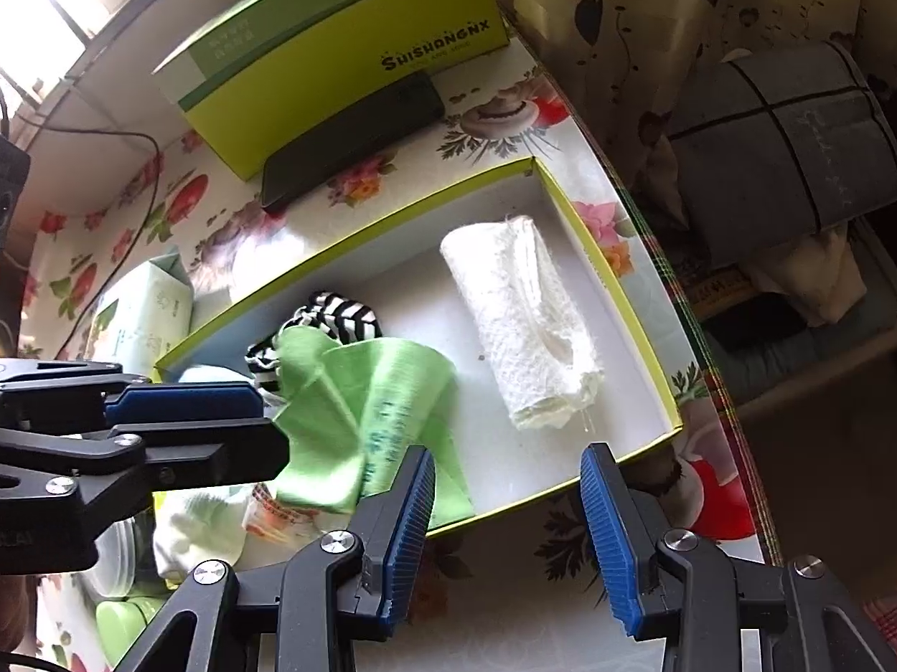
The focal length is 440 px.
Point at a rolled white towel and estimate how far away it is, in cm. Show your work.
Position in the image: (526, 320)
Edge pixels: (480, 340), (573, 301)
Size in pixels = √((573 − 480)² + (340 − 301)²) = 101 px
Real size ≈ 4.4 cm
Depth = focal length × real size ÷ size in pixels = 440 × 4.4 ÷ 101 = 19.2 cm
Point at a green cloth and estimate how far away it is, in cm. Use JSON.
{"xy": [370, 409], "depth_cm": 17.9}
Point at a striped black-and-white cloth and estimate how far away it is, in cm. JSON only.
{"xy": [336, 314], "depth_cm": 21.4}
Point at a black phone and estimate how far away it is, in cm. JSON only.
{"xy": [354, 143], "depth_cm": 29.7}
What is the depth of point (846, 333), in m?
0.447
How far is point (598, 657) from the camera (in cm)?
14.9
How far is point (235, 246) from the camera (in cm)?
30.4
